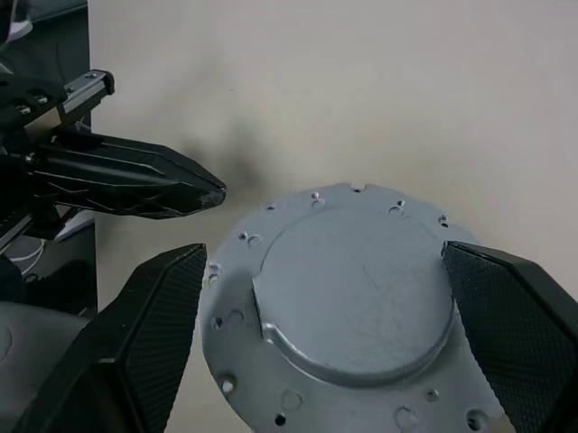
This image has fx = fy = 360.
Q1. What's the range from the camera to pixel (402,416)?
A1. In this image, the depth of pixel (402,416) is roughly 8.0 centimeters.

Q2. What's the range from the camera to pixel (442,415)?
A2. In this image, the depth of pixel (442,415) is roughly 8.0 centimeters.

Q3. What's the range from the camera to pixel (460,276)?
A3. In this image, the depth of pixel (460,276) is roughly 9.1 centimeters.

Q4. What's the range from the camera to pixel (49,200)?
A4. In this image, the depth of pixel (49,200) is roughly 15.7 centimeters.

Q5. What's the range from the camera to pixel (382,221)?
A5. In this image, the depth of pixel (382,221) is roughly 11.0 centimeters.

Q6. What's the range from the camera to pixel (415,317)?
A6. In this image, the depth of pixel (415,317) is roughly 9.2 centimeters.

